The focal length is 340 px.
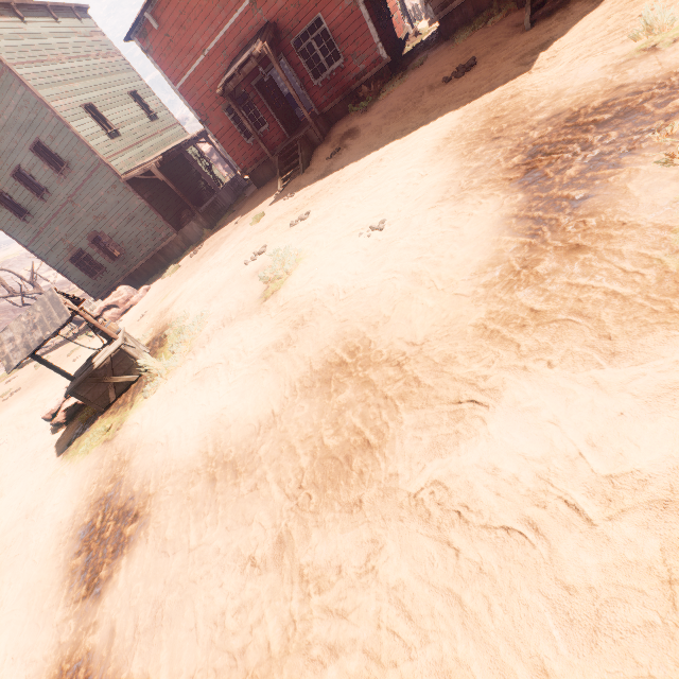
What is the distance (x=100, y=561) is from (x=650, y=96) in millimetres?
7633

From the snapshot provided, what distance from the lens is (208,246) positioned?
1417 cm

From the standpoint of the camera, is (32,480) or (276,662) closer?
(276,662)

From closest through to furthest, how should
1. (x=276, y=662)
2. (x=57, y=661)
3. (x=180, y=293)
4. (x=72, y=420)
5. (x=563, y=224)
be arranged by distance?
(x=276, y=662), (x=563, y=224), (x=57, y=661), (x=72, y=420), (x=180, y=293)

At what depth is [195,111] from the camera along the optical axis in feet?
48.7

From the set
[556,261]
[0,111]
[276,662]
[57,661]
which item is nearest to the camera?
[276,662]

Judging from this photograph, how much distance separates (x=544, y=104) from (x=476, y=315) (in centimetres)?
394

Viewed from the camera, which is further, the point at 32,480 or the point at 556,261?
the point at 32,480

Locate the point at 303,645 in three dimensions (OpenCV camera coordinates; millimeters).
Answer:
(-210, 1805, 2002)

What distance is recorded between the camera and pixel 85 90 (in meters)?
15.8

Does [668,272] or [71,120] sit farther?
[71,120]

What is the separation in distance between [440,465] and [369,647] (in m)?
1.05

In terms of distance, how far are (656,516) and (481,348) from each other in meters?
1.33

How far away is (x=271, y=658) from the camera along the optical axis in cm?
206

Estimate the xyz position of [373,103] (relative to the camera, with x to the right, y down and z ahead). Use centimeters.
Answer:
(118, -805, 1158)

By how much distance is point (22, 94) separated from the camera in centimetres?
1366

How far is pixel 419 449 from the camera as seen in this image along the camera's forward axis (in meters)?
2.40

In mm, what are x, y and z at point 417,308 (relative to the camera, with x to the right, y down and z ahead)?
(758, -304, 3299)

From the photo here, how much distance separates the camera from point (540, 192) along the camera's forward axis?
11.1ft

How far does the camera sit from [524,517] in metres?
1.78

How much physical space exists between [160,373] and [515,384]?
20.9ft

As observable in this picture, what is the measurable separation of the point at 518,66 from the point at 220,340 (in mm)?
7472

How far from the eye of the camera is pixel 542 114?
4.52 m
